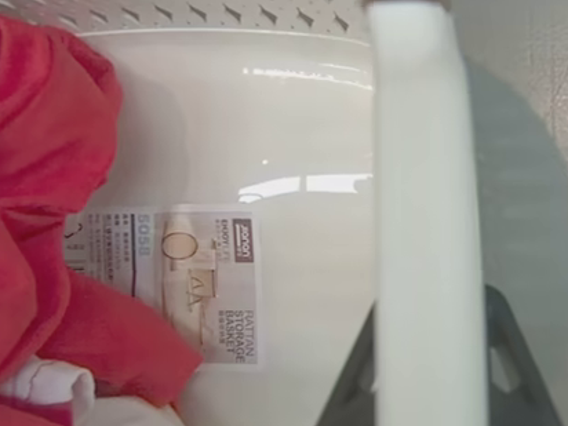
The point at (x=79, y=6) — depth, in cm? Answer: 21.5cm
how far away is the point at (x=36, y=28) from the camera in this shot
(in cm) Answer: 20.5cm
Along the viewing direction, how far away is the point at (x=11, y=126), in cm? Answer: 19.9cm
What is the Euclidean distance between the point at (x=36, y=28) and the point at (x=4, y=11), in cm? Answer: 2.2cm
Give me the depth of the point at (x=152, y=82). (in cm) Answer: 22.2cm
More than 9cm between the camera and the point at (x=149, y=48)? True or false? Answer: True
